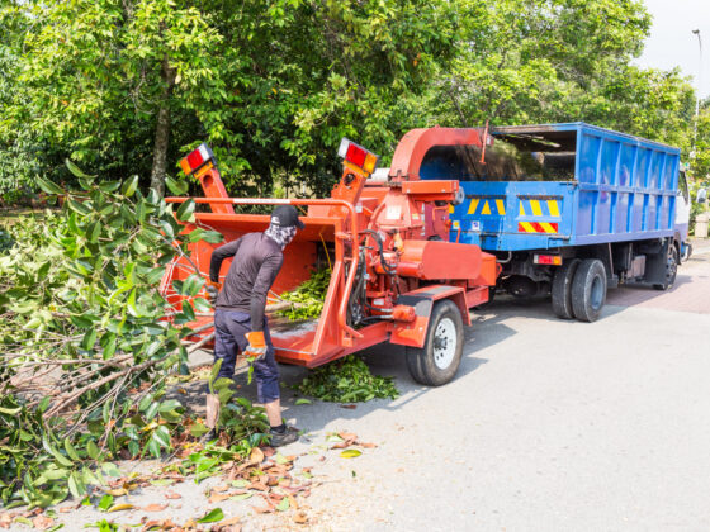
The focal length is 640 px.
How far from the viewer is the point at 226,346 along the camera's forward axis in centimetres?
490

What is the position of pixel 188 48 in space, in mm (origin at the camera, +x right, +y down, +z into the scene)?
(-1912, -2493, 7379)

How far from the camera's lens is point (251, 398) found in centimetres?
579

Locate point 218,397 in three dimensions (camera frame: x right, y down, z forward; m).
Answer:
(-0.99, 0.95, 4.67)

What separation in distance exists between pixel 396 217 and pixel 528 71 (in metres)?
9.53

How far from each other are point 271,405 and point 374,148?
18.8 feet

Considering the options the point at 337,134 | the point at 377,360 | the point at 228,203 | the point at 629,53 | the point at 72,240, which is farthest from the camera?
the point at 629,53

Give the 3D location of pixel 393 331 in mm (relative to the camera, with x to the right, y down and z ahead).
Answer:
(356, 602, 5912)

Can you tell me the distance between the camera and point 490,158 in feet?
30.8

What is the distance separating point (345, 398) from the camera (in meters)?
5.73

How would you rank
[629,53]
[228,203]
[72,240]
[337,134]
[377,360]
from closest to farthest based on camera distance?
[72,240] < [228,203] < [377,360] < [337,134] < [629,53]

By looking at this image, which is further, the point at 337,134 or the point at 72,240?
the point at 337,134

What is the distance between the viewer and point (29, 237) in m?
5.97

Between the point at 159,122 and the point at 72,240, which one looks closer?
the point at 72,240

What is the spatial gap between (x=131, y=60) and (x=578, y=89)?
552 inches

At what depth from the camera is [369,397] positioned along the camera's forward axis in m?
5.78

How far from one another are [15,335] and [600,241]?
7.45 meters

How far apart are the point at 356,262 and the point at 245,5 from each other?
502 centimetres

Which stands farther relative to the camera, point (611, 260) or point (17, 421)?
point (611, 260)

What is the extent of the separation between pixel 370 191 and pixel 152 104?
3659 mm

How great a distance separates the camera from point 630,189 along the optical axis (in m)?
10.0

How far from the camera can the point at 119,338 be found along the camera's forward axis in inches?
172

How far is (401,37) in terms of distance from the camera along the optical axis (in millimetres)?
9168
